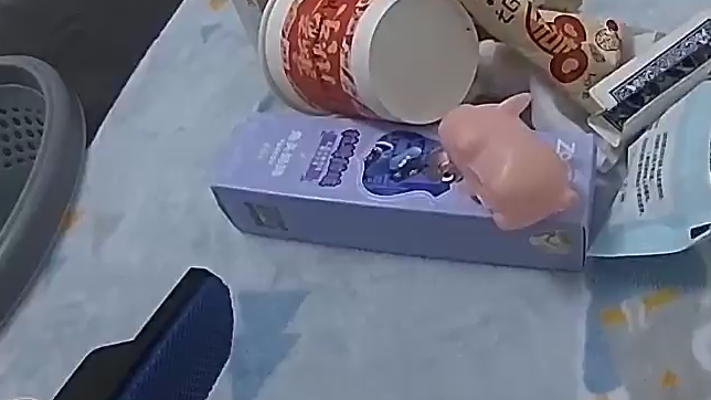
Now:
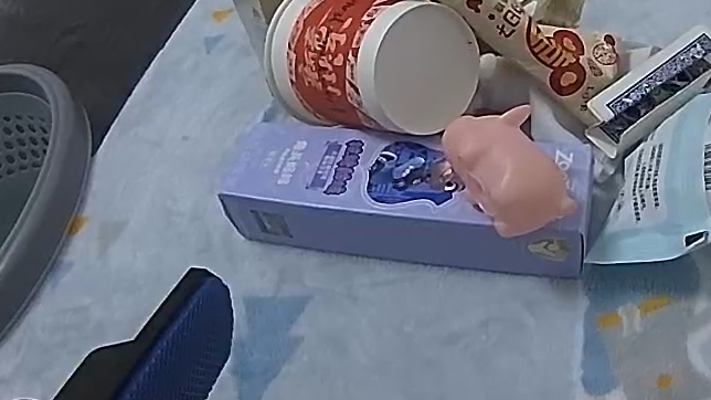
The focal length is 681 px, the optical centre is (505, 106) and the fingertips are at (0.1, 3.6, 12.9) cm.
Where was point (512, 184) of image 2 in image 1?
[512, 175]
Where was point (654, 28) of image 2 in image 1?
[659, 14]
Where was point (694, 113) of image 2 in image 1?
[700, 100]
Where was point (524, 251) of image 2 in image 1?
[526, 244]
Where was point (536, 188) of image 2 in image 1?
[536, 179]
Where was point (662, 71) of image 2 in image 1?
[667, 57]
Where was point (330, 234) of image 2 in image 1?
[326, 227]
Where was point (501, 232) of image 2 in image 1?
[501, 225]
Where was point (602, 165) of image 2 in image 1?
[605, 154]
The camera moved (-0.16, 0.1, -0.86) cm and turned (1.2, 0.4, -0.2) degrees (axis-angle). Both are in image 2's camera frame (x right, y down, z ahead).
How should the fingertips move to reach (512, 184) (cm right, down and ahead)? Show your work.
Same point in image 1: (512, 175)
Lens distortion: small
Corrected for the turn = (512, 175) rotated by (-1.2, -0.4, 0.2) degrees = (507, 189)
Disparity in x = 507 - 512 = -5 px, too small to triangulate
Depth ≈ 22.4 cm
Right of the camera = (x - centre x) × depth / focal length = (512 - 505) × 22.4 / 681 = 0.2 cm
Down from the camera = (y - centre y) × depth / focal length = (184 - 106) × 22.4 / 681 = 2.6 cm
Offset = (right, down, depth) - fingertips = (0.2, 2.6, 22.4) - (0.1, 3.6, 12.9) = (0.1, -1.0, 9.5) cm
Between the fingers? no
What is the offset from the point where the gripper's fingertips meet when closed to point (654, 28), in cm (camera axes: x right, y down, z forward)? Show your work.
Same point in image 1: (659, 14)
Lens distortion: small
Corrected for the turn = (659, 14) rotated by (-1.2, -0.4, 0.2) degrees = (654, 29)
Disparity in y = 29 - 28 = 1 px, too small to triangulate
Depth ≈ 36.8 cm
Right of the camera ≈ 8.2 cm
Down from the camera ≈ -4.3 cm
Offset = (right, down, depth) - fingertips = (8.2, -4.3, 36.8) - (0.1, 3.6, 12.9) = (8.1, -7.9, 23.9) cm
Between the fingers? no
